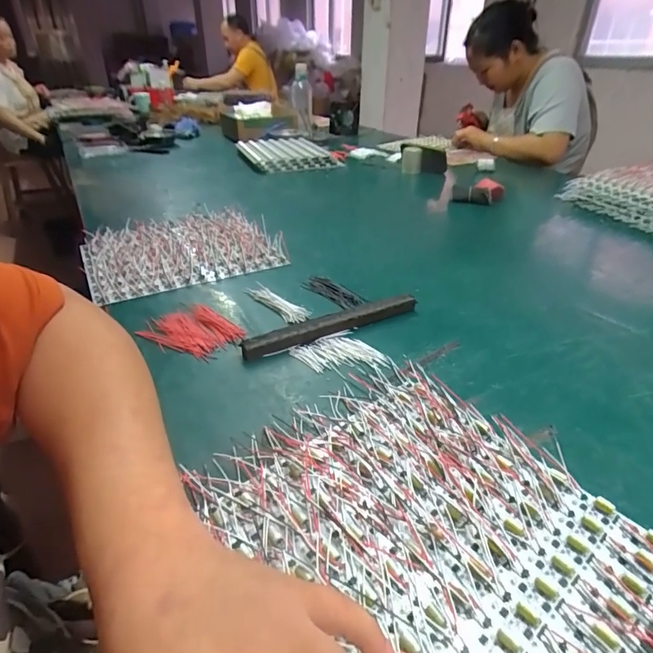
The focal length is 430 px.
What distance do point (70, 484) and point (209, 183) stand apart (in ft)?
3.462

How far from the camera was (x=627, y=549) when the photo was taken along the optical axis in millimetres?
298

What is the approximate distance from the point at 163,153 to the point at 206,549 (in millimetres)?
1616

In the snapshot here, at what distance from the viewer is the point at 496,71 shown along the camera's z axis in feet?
4.867

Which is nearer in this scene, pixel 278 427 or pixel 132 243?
pixel 278 427

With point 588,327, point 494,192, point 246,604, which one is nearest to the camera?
point 246,604

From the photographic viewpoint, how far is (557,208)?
40.09 inches

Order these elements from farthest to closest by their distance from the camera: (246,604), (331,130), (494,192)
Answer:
(331,130) > (494,192) > (246,604)

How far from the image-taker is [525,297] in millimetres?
619

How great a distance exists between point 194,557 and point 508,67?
5.783ft

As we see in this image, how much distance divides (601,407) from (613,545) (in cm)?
16.2

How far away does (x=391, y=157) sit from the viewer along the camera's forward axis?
4.839 ft

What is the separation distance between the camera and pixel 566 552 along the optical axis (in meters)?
0.295

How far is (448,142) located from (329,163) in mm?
499

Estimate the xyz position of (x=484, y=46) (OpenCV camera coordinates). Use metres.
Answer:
(0.521, -0.923, 1.416)

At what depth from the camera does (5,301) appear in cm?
27.5

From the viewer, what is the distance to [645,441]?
1.267 ft

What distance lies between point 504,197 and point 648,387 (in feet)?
2.273

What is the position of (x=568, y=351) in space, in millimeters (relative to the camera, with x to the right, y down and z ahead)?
(287, 30, 508)

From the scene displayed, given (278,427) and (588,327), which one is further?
(588,327)

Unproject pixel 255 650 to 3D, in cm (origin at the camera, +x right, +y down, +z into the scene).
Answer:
(-2.9, 13.3, 17.6)

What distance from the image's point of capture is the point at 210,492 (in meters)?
0.322

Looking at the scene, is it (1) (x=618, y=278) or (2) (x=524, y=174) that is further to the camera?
(2) (x=524, y=174)
